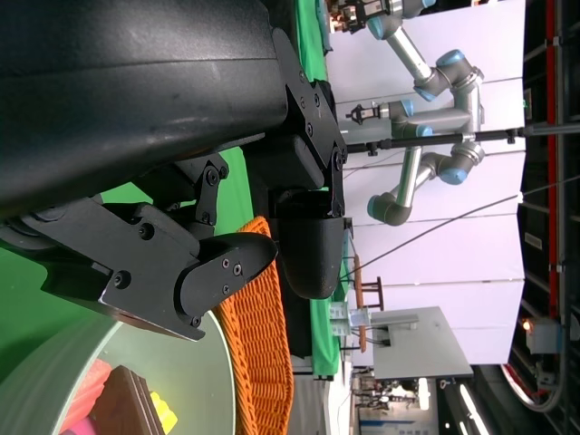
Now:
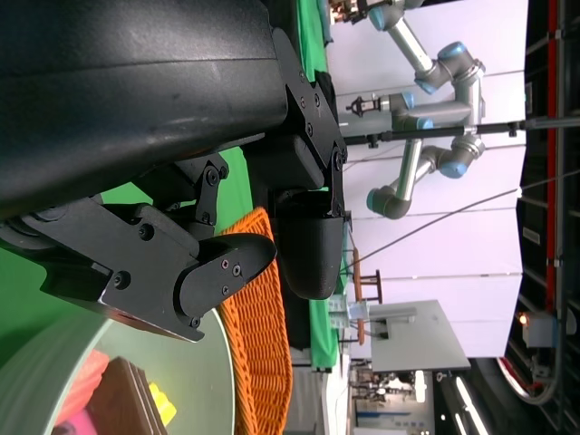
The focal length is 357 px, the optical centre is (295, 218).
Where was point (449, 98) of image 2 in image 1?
[449, 105]
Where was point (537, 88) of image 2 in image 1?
[536, 94]
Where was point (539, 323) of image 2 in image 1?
[543, 329]
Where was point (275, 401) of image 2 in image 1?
[276, 410]
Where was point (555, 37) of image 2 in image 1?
[553, 44]
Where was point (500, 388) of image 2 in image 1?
[505, 395]
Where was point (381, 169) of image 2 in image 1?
[382, 176]
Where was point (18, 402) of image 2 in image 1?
[23, 411]
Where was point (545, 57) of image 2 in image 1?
[543, 64]
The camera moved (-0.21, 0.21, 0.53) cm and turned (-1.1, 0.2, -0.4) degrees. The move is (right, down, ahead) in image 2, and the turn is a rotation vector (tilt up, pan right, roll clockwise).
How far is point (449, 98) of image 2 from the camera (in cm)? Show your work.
Same point in image 1: (449, 105)
Lens distortion: small
Without the rotation = (449, 105) rotated by (1.1, -0.2, 0.4) degrees = (449, 99)
Shift in y = 99 - 98 = 1 px, too small to triangulate
Depth by eye: about 171.5 cm
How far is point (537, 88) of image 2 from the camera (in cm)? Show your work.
Same point in image 1: (536, 94)
Lens distortion: small
Without the rotation = (536, 94) rotated by (1.1, -0.2, 0.4) degrees = (537, 88)
Shift in x = 537 - 537 = 0 px, too small to triangulate
Depth by eye: about 404.4 cm
